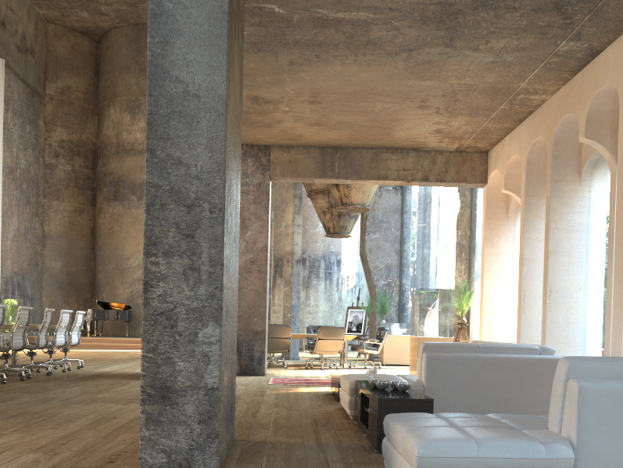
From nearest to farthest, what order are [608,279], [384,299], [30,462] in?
[30,462] → [608,279] → [384,299]

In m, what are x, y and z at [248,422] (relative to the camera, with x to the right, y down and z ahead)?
(-0.54, 1.60, 5.70)

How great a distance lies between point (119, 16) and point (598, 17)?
21551 millimetres

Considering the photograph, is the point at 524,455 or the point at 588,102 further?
the point at 588,102

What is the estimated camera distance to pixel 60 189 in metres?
25.7

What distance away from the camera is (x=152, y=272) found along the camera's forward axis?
382 centimetres

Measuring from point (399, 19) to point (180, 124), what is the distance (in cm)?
385

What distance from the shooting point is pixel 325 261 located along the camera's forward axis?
25162 mm

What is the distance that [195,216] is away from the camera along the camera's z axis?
3.87 meters

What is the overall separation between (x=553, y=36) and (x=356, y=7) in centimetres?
211

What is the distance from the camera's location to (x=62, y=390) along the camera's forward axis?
7956 millimetres

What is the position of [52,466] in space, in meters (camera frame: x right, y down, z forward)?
(-1.46, 1.30, 3.72)

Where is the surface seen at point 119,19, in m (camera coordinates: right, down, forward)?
(-6.80, -7.46, 25.75)

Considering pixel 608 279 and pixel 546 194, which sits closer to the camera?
pixel 608 279

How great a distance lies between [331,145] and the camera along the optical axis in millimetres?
11720

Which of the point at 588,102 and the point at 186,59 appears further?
the point at 588,102

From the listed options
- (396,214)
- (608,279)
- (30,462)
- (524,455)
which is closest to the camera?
(524,455)

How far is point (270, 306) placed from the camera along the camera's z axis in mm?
18365

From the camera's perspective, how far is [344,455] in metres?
4.26

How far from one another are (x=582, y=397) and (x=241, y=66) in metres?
3.21

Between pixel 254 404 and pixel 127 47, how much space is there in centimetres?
2162

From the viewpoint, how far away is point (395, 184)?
1204 centimetres

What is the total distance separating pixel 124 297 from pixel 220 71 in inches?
866
